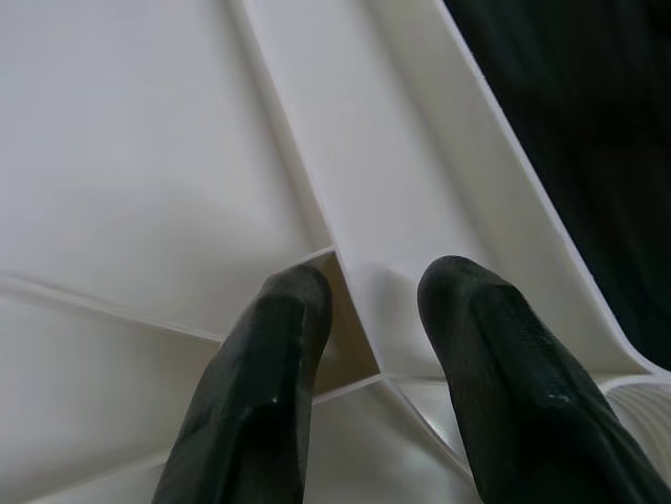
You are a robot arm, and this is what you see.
does the point at (485,485) exceed 7 inches in distance from the camera
no

Which object has the greater depth, the point at (497,341) or the point at (180,228)?
For the point at (497,341) versus the point at (180,228), the deeper object is the point at (180,228).

Which is more close to camera, the point at (451,482) or the point at (359,174)?
Measured from the camera, the closer of the point at (451,482) and the point at (359,174) is the point at (451,482).

How far into the scene is the point at (368,467), counting from the camera?
From where the picture was taken, the point at (368,467) is about 4.0 inches away.

